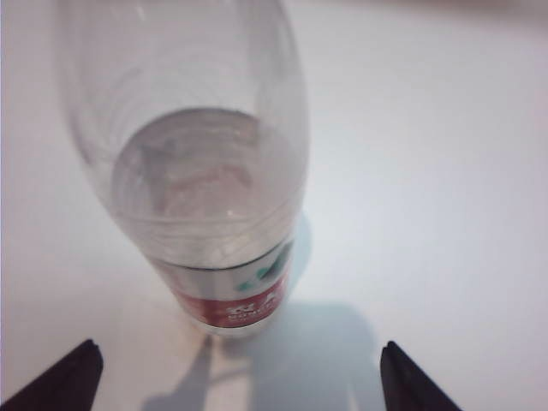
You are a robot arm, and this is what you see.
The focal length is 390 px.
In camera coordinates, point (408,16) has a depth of 14.0 inches.
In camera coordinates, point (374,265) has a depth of 9.9 inches.
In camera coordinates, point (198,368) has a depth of 8.7 inches.
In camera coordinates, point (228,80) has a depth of 12.4 inches.
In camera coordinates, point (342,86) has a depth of 12.4 inches.
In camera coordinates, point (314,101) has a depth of 12.1 inches.
